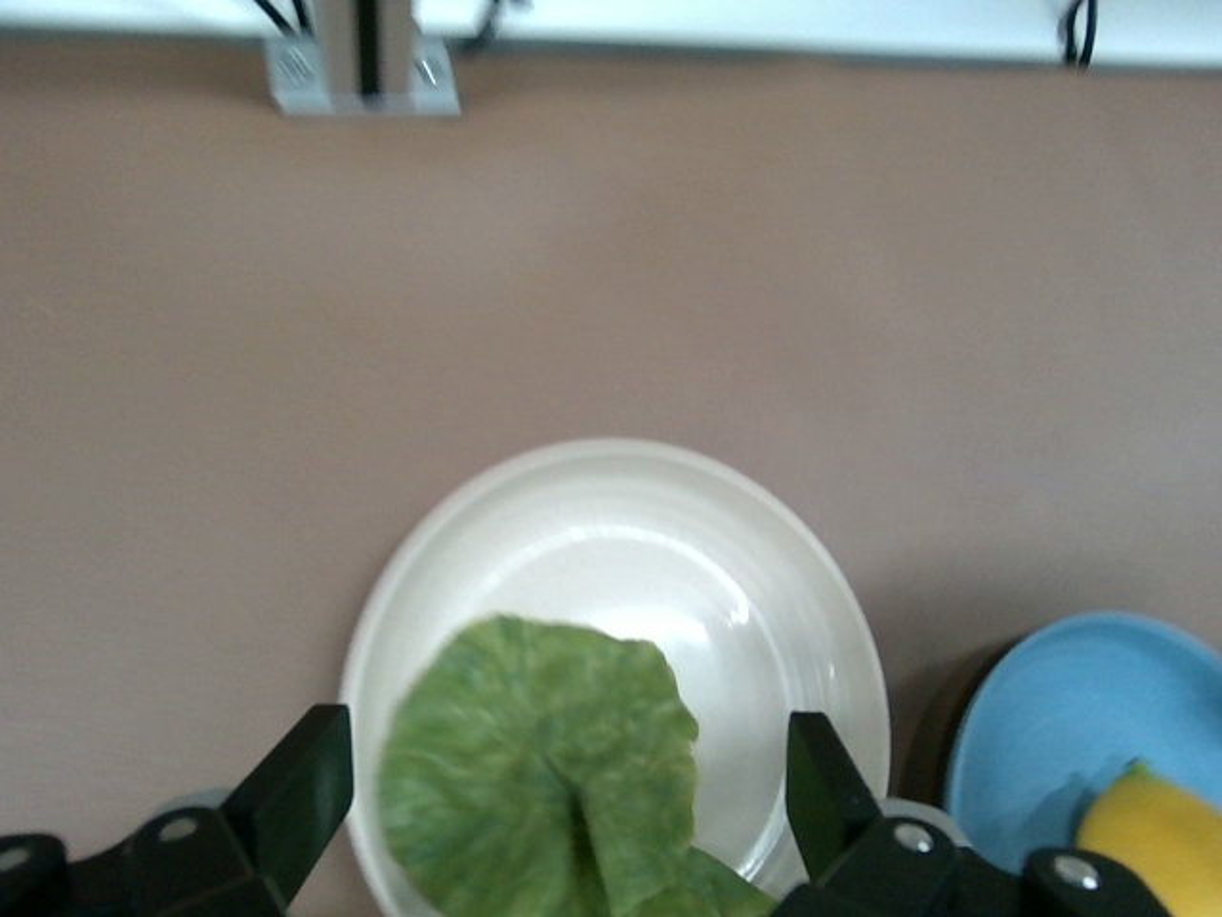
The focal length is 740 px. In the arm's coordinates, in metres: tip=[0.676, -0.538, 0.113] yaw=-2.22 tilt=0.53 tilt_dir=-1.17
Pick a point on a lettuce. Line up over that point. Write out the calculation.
Lettuce: pixel (547, 767)
Where the gripper would land: (509, 750)
Offset right in the image: about 0.013 m
Offset up in the image: about -0.005 m
Image right, in the arm's axes = (cos(yaw), sin(yaw)) = (cos(-2.22), sin(-2.22)) = (-0.605, -0.797)
Image up, in the arm's axes = (-sin(yaw), cos(yaw)) = (0.797, -0.605)
Move = offset right * image right + offset up * image up = 0.013 * (-0.605, -0.797) + (-0.005) * (0.797, -0.605) = (-0.012, -0.007) m
Goal = tip + move = (0.676, -0.538) + (-0.012, -0.007) = (0.664, -0.545) m
Distance to move = sqrt((-0.012)^2 + (-0.007)^2) = 0.014 m
Already lined up (within 0.02 m)? 0.014 < 0.02, so yes
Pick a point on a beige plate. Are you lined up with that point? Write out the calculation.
Beige plate: pixel (632, 495)
Where the gripper would land: (509, 750)
Offset right in the image: about 0.045 m
Offset up in the image: about 0.094 m
Image right, in the arm's axes = (cos(yaw), sin(yaw)) = (cos(-2.22), sin(-2.22)) = (-0.605, -0.797)
Image up, in the arm's axes = (-sin(yaw), cos(yaw)) = (0.797, -0.605)
Move = offset right * image right + offset up * image up = 0.045 * (-0.605, -0.797) + 0.094 * (0.797, -0.605) = (0.048, -0.093) m
Goal = tip + move = (0.676, -0.538) + (0.048, -0.093) = (0.724, -0.631) m
Distance to move = sqrt(0.048^2 + (-0.093)^2) = 0.105 m
Lined up (within 0.02 m)? 0.105 >= 0.02, so no
